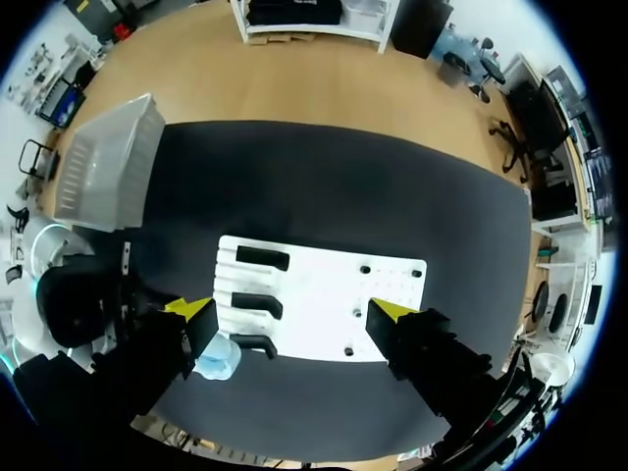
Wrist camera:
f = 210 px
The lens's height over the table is 27.3cm.
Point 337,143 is 0.0cm above the table.
